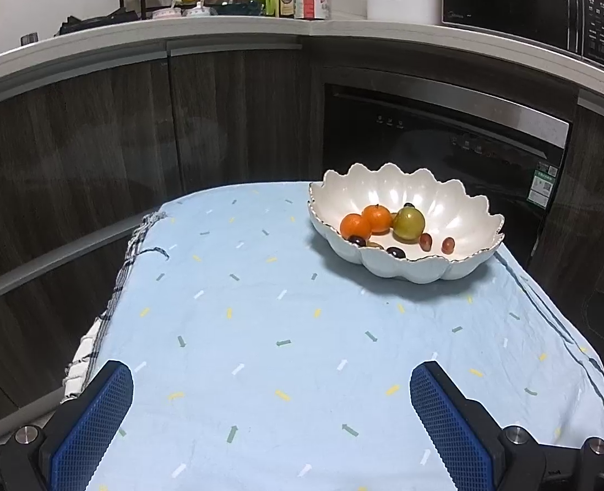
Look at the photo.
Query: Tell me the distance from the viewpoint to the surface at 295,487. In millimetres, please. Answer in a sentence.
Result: From the viewpoint of this photo, the surface at 295,487 is 198 millimetres away.
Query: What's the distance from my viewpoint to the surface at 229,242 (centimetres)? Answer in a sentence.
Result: The surface at 229,242 has a depth from the camera of 46.8 centimetres.
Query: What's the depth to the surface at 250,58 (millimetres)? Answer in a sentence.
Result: In camera coordinates, the surface at 250,58 has a depth of 661 millimetres.
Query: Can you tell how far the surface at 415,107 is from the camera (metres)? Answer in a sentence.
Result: Looking through the camera, the surface at 415,107 is about 0.654 metres away.
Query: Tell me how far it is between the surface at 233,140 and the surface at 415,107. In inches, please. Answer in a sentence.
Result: The segment joining the surface at 233,140 and the surface at 415,107 has a length of 16.1 inches.
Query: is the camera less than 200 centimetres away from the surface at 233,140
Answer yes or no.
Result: yes
